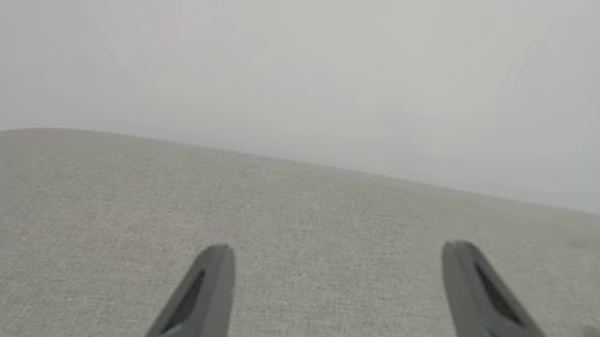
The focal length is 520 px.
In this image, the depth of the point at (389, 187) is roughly 43.8 cm.
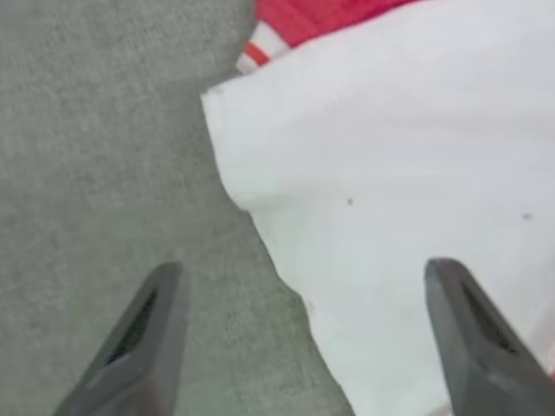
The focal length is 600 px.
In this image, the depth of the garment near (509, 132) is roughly 16.5 cm.
